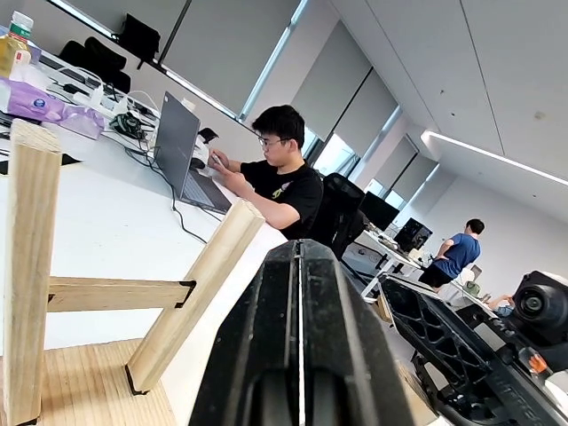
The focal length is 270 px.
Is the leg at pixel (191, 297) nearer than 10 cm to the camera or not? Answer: No
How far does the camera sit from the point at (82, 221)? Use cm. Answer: About 42.5 cm.
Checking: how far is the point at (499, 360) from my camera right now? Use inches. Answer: Roughly 6.2 in from the viewpoint.
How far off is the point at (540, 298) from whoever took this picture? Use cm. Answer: I'd say 16.9 cm.
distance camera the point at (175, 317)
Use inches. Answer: About 9.6 in.
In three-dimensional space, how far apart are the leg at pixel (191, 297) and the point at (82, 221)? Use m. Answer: Straight line: 0.314 m.
